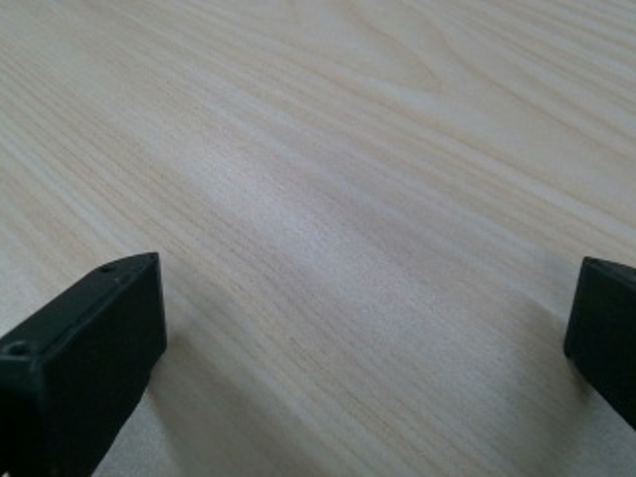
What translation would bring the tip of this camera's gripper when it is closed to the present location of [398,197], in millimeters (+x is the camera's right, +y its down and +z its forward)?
(12, -18, 5)

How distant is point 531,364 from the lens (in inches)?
3.82

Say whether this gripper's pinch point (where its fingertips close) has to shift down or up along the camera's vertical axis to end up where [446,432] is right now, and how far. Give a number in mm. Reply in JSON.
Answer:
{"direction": "down", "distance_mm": 35}

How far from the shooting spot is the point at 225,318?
0.103 metres

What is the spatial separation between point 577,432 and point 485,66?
4.29 inches

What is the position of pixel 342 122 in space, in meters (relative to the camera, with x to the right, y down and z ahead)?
(0.007, -0.035, 0.130)

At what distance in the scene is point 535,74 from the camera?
138 millimetres

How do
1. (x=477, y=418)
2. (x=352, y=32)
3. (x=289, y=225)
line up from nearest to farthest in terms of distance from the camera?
(x=477, y=418) < (x=289, y=225) < (x=352, y=32)

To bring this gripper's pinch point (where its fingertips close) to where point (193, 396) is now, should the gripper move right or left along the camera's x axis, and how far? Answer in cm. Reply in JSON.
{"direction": "left", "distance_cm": 3.7}

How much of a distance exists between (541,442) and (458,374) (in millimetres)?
21

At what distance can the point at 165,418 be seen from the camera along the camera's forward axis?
9.3cm

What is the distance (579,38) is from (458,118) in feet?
0.191

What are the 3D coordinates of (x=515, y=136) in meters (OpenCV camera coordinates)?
(0.058, -0.030, 0.127)

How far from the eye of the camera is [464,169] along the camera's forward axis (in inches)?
4.78

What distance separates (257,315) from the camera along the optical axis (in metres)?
0.103

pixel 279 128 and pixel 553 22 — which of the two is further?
pixel 553 22

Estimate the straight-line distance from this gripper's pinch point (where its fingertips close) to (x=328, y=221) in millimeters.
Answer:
13

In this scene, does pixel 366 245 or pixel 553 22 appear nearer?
pixel 366 245

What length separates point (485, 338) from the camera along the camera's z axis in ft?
0.328

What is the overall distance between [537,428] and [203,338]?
0.250ft

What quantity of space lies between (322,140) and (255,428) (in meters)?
0.079

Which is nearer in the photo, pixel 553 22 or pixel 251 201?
pixel 251 201

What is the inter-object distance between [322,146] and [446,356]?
0.218 ft

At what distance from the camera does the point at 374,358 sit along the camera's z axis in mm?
98

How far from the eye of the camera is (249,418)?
9.3 centimetres

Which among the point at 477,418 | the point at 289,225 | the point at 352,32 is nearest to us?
the point at 477,418

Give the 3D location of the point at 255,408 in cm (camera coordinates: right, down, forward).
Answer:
(-1.4, 3.7, 9.4)
